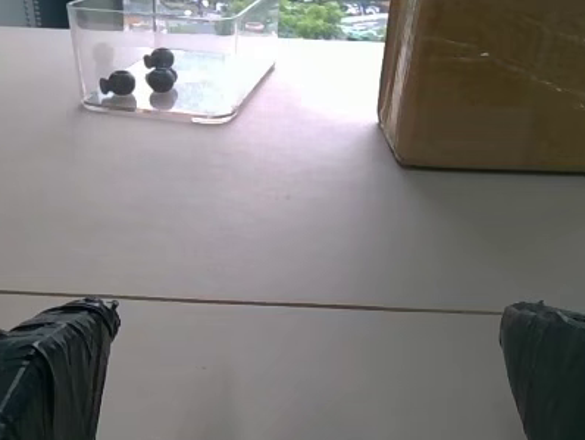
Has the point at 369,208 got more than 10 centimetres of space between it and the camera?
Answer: yes
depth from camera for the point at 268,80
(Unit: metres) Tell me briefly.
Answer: From where the picture was taken, the point at 268,80 is about 0.459 metres away.
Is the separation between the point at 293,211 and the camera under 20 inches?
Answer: yes
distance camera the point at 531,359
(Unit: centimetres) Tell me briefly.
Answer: The camera is separated from the point at 531,359 by 9.2 centimetres.
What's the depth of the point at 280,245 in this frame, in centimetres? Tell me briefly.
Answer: From the viewpoint of this photo, the point at 280,245 is 23.8 centimetres away.
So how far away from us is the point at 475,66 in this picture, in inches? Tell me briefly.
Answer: The point at 475,66 appears at a camera distance of 11.3 inches.
